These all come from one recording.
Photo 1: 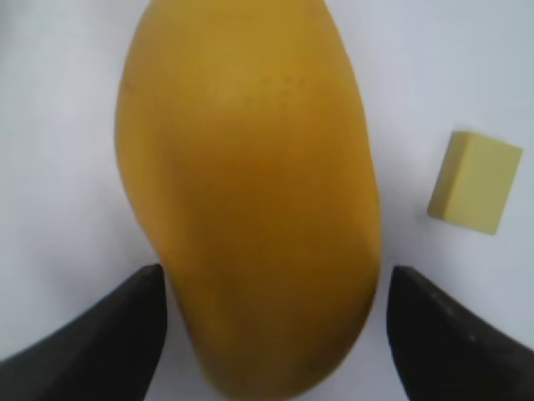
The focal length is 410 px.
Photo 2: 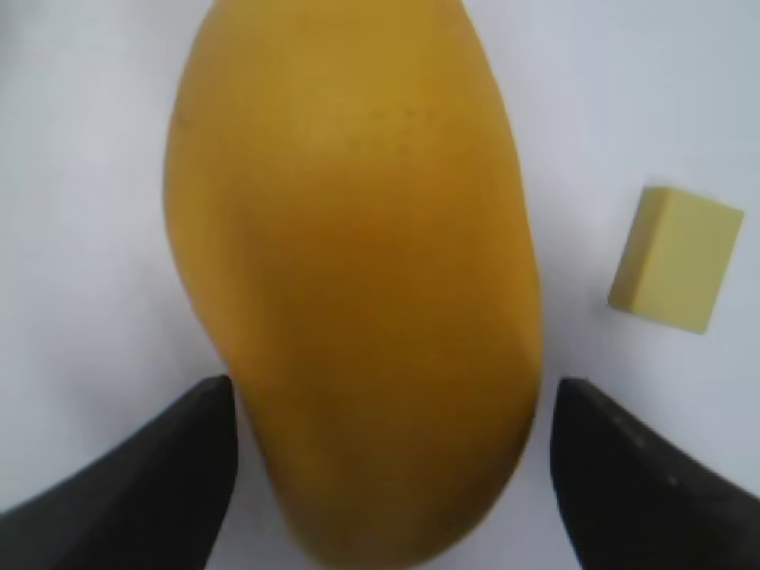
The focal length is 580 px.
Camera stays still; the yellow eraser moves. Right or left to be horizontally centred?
left

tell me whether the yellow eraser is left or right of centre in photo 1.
right

